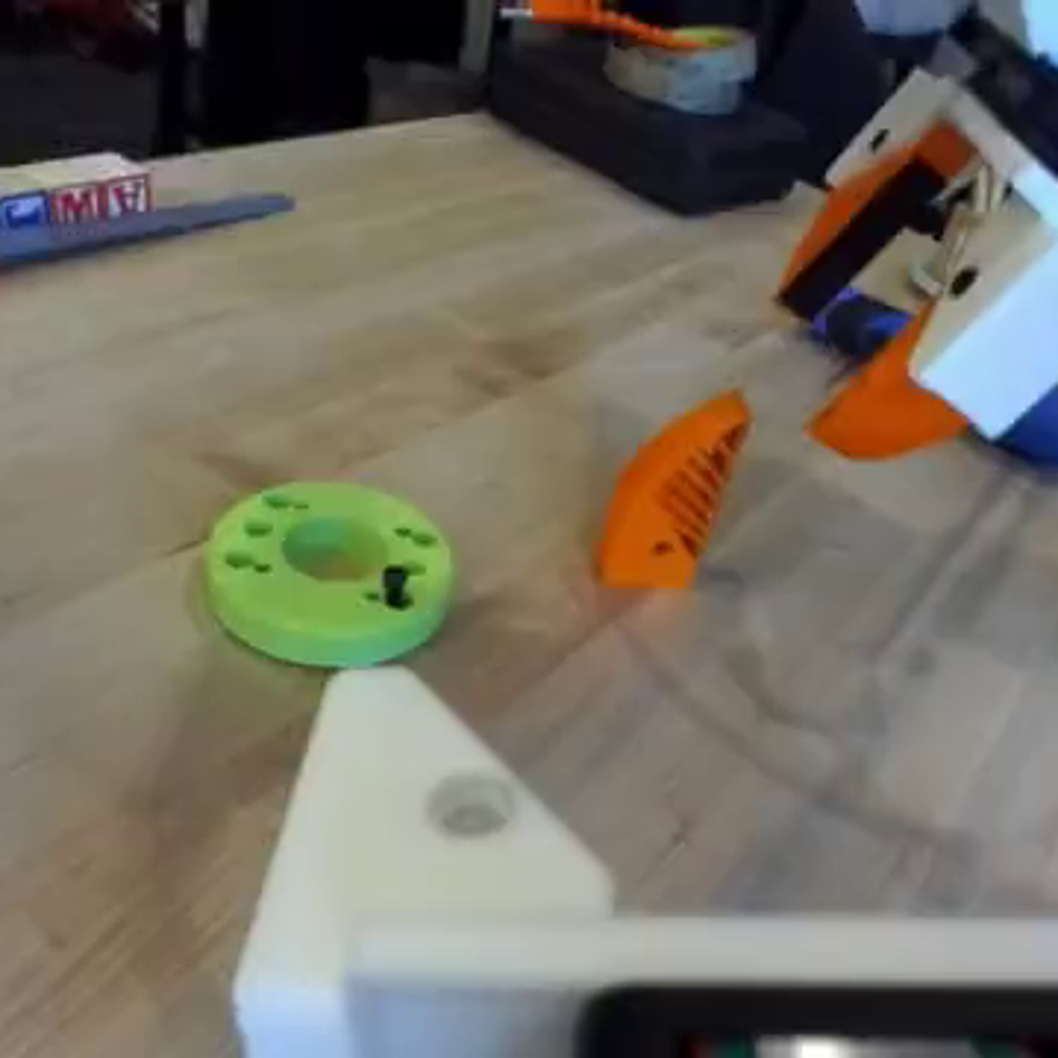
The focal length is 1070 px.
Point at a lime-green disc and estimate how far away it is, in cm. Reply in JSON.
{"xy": [330, 574], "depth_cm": 40.9}
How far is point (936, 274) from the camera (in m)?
0.819
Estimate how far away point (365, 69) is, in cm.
260.2
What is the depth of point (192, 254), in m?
0.596
